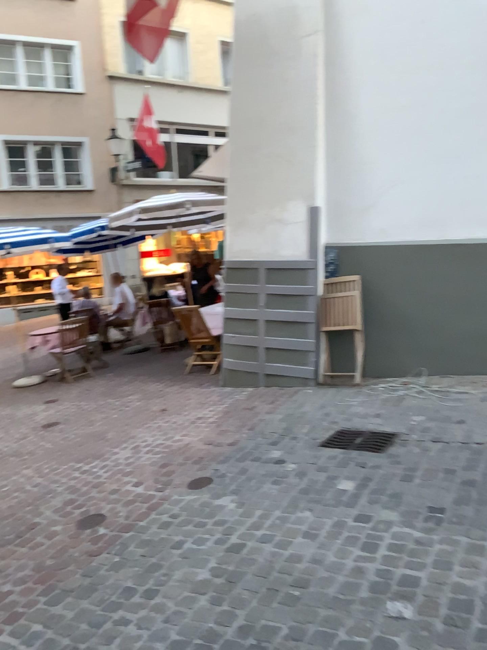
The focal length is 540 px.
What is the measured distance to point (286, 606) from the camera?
218 cm

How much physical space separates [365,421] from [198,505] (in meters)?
1.59

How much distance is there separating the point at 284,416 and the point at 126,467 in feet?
4.47

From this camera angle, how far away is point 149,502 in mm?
3334

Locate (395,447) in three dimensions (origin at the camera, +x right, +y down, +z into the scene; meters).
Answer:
(1.02, 0.86, 3.59)

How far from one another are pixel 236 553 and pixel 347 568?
1.81ft

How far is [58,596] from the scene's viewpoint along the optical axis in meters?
2.50

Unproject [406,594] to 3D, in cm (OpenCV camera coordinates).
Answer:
(64, 109, 213)

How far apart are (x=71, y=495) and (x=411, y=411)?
2.58m

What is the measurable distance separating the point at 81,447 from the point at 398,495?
9.12ft

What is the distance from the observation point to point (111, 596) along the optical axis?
2434mm

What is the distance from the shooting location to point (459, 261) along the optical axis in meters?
4.77

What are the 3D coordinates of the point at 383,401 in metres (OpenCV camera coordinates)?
(1.19, 0.70, 4.58)

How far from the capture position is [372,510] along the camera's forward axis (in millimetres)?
2805

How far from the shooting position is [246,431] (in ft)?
14.2

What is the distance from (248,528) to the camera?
2.83 metres

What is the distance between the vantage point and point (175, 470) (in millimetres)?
3795
